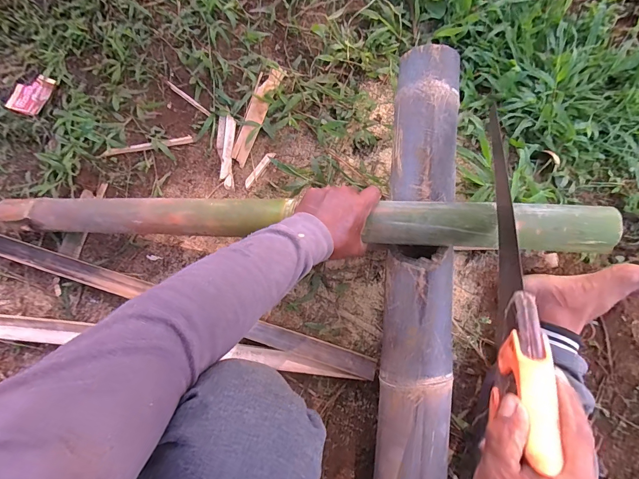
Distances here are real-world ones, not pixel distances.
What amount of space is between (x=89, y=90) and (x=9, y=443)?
29.01 inches

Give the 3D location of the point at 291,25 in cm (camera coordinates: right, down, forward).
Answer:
(-5.9, -45.0, 71.6)

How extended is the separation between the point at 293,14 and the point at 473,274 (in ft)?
2.122

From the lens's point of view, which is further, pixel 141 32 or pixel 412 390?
pixel 141 32

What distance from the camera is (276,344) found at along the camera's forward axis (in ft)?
1.890

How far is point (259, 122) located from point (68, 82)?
0.407m

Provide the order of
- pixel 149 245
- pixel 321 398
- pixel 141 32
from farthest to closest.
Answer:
1. pixel 141 32
2. pixel 149 245
3. pixel 321 398

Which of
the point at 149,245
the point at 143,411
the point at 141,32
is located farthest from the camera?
the point at 141,32

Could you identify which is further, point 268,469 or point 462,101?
point 462,101

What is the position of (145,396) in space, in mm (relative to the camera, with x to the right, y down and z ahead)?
(-108, 98, 219)

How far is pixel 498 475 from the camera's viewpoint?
10.09 inches

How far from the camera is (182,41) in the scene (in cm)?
71.4

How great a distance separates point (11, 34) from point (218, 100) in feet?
1.581

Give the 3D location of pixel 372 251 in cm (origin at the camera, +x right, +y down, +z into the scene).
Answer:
(9.8, 2.1, 64.1)

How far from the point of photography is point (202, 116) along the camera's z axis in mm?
695

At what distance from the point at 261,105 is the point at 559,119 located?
1.862 ft

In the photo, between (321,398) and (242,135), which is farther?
(242,135)

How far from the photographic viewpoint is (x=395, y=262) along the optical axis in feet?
1.653

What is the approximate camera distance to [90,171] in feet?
2.172

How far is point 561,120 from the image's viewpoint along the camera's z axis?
2.081ft

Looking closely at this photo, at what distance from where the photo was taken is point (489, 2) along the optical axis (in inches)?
27.29

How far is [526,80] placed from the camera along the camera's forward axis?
0.657m

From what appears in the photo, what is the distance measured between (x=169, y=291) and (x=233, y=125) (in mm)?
489
